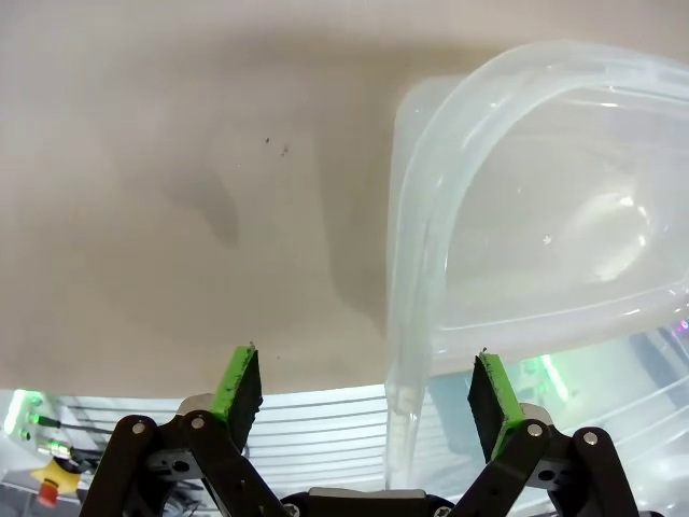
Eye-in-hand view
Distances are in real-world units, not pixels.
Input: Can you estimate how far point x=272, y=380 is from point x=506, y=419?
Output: around 16.1 centimetres
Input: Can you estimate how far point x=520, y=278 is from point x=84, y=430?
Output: around 57.4 centimetres
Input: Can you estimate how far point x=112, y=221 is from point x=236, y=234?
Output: around 6.2 centimetres
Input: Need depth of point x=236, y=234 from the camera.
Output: around 17.4 centimetres
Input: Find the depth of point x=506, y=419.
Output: around 9.9 centimetres
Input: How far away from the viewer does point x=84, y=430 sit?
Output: around 43.7 centimetres
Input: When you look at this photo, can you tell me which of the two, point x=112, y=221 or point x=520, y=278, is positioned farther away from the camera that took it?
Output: point x=520, y=278
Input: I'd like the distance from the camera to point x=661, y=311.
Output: around 25.4 centimetres
